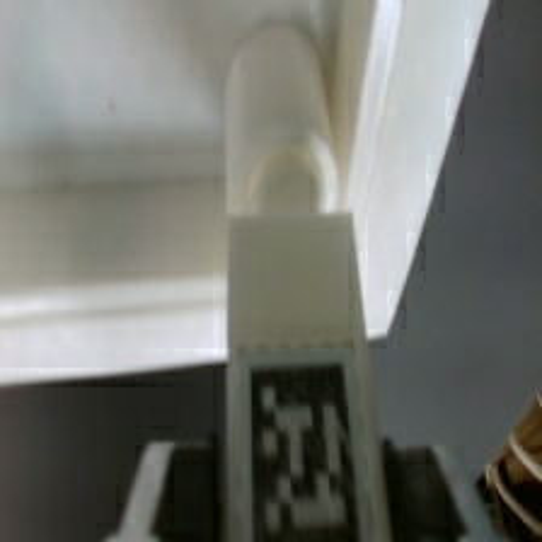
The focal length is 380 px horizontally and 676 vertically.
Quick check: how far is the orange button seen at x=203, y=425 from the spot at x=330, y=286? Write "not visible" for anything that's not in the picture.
not visible
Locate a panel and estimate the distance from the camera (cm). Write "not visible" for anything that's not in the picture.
x=122, y=146, 13.1 centimetres
